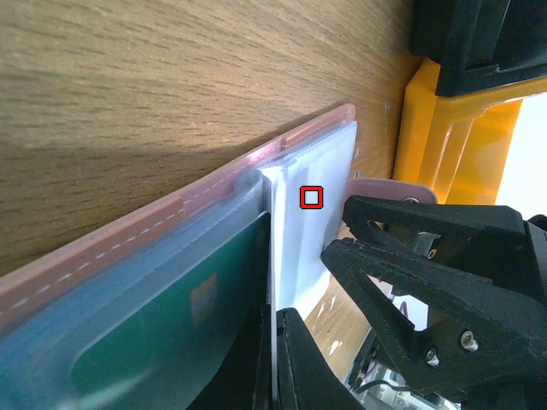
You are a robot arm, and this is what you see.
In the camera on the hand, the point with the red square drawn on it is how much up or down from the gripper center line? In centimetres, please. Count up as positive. 2.5
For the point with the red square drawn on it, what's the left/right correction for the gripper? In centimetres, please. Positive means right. 1.3
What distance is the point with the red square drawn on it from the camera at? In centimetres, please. 11.6
